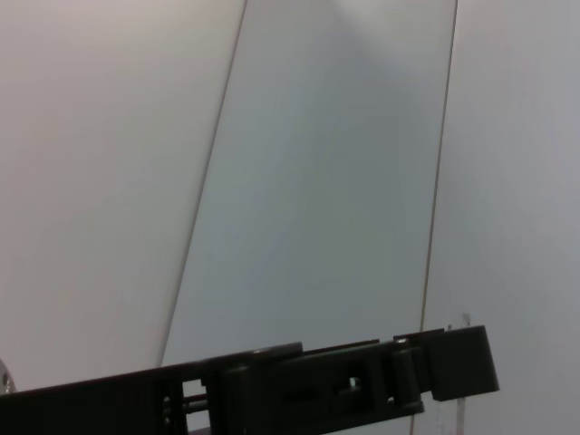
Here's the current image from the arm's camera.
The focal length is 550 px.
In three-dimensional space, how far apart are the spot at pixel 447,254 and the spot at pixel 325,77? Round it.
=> About 33 cm.
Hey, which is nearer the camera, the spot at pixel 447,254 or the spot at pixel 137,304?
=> The spot at pixel 447,254.
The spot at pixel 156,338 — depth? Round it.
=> About 78 cm.
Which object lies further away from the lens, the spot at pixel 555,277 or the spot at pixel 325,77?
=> The spot at pixel 325,77.
